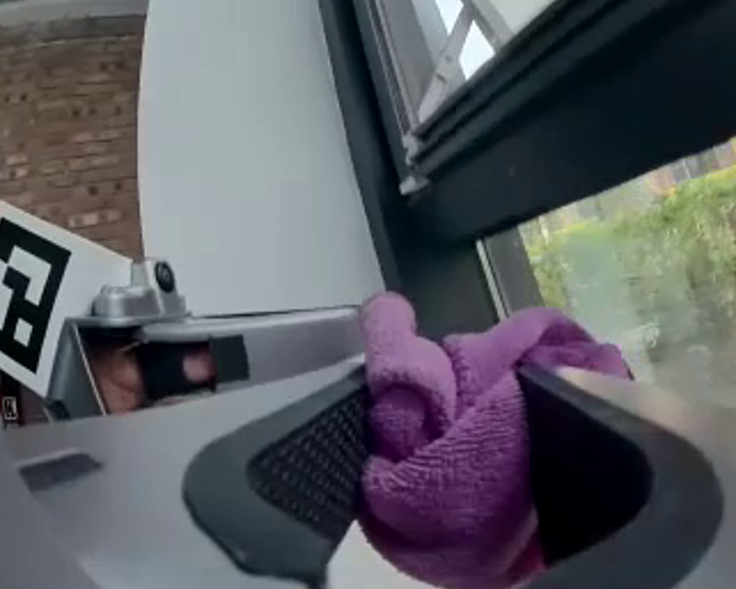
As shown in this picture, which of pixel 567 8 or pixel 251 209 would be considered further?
pixel 251 209

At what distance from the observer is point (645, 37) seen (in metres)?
0.11

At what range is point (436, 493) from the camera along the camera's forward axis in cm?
8.8

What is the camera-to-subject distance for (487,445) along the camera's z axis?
88 mm

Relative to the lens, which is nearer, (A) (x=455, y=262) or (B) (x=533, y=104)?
(B) (x=533, y=104)

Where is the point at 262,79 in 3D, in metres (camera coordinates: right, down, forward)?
(-0.144, -0.254, 0.375)

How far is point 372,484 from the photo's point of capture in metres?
0.10

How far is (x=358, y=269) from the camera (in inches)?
15.83

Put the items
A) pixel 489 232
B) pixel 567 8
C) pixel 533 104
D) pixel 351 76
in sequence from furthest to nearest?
pixel 351 76 → pixel 489 232 → pixel 533 104 → pixel 567 8

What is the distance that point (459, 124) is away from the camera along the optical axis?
260 mm

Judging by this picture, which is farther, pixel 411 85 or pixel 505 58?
pixel 411 85

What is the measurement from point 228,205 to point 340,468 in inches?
12.95

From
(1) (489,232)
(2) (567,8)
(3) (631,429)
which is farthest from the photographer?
(1) (489,232)

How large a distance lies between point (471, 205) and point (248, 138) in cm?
26.1

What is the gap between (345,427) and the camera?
89mm

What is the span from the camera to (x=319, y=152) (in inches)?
15.61

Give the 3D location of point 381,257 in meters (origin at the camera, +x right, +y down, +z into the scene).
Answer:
(0.015, -0.041, 0.402)

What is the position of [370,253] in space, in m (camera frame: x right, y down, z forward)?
(0.002, -0.047, 0.408)

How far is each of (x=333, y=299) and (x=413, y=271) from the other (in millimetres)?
93

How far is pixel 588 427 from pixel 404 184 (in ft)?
1.11

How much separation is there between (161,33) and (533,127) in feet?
1.46

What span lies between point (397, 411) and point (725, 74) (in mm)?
205

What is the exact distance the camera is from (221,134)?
0.36 metres
